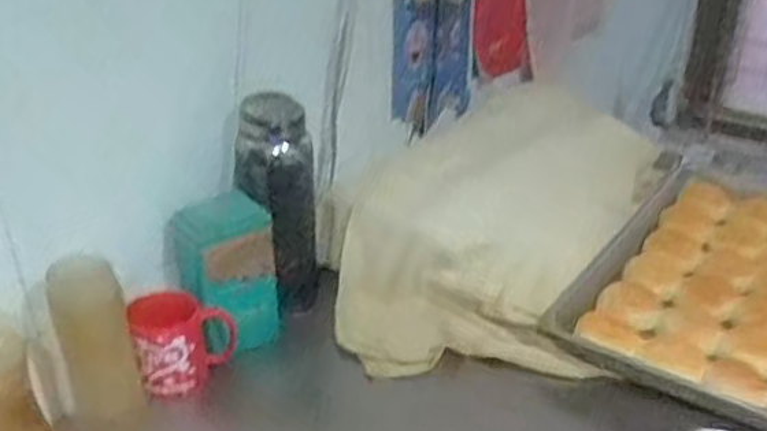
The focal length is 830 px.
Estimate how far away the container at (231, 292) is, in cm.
93.2
